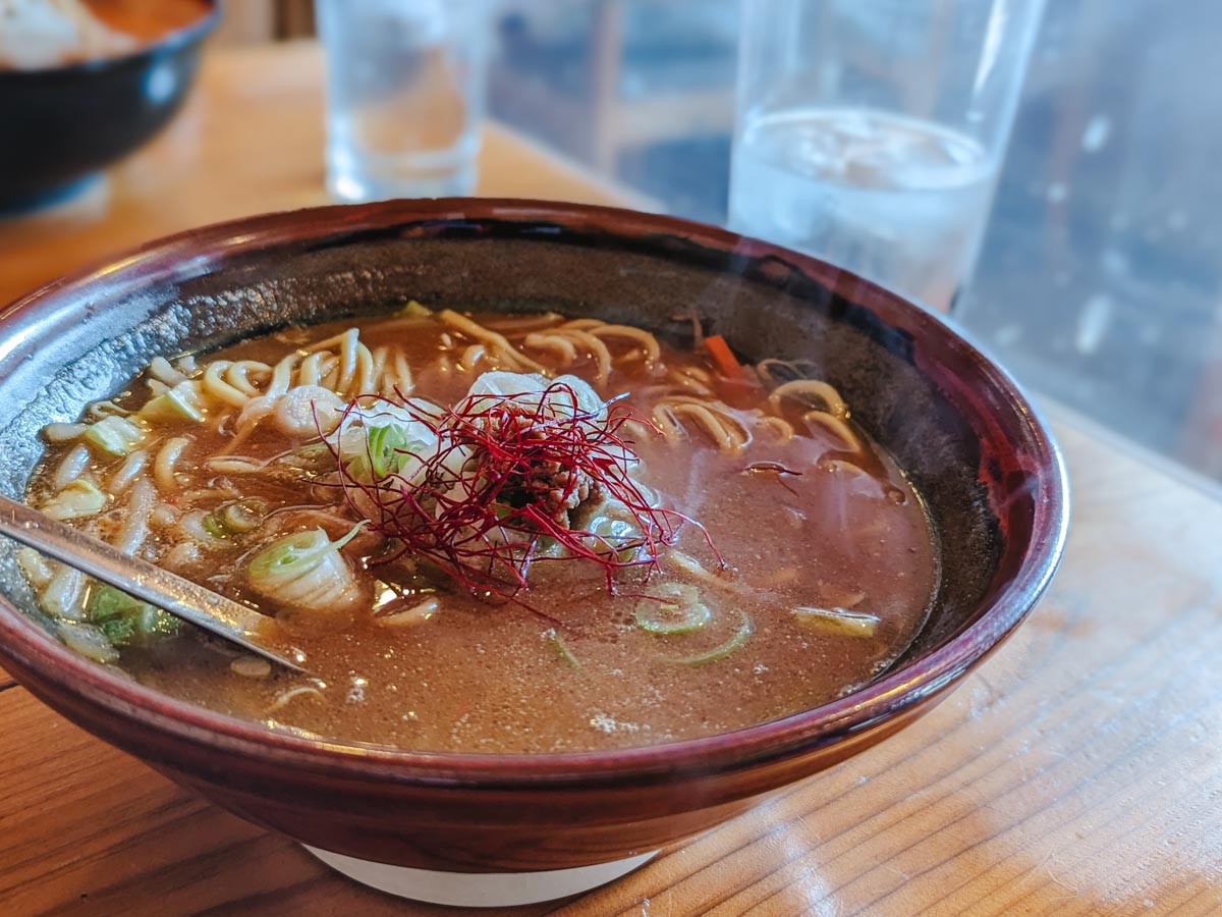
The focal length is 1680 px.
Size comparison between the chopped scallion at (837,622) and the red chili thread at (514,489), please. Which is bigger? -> the red chili thread
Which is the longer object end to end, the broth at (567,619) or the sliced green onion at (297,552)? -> the broth
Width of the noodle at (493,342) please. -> 0.004 m
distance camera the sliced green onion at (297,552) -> 0.292 m
